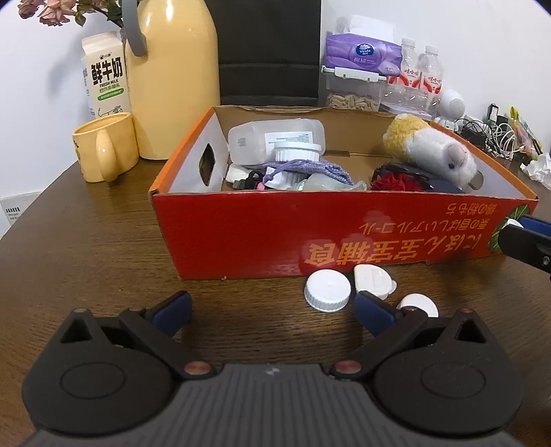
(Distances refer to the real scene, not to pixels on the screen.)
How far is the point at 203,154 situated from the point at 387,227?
16.8 centimetres

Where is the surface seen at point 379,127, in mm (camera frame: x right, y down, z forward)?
(152, -148, 326)

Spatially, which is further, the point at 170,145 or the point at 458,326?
the point at 170,145

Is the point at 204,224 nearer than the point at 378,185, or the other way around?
the point at 204,224

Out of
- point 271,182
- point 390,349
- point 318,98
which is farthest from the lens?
point 318,98

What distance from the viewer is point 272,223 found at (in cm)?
14.0

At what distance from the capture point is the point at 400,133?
0.833 ft

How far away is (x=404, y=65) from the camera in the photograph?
0.43 metres

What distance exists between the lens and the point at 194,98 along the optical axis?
0.995 feet

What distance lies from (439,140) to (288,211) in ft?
0.68

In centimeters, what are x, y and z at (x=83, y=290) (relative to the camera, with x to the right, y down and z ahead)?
(-14.9, 4.8, 15.7)

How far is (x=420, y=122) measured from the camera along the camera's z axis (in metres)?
0.24

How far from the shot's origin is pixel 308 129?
0.24 m

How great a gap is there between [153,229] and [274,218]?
136mm

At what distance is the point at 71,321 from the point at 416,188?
249 millimetres

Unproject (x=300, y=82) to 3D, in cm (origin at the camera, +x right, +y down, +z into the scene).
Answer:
(4.8, -26.3, 40.3)

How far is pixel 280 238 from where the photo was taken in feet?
0.48

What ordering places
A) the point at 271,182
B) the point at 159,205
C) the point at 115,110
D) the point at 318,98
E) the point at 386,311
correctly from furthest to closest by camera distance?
the point at 318,98 → the point at 115,110 → the point at 271,182 → the point at 159,205 → the point at 386,311

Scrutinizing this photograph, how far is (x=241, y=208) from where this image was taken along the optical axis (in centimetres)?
13.2

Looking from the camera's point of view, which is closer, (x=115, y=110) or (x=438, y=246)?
(x=438, y=246)

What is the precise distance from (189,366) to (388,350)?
0.190 ft

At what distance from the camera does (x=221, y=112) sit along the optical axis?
0.30m

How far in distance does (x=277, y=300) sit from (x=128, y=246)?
0.14 m
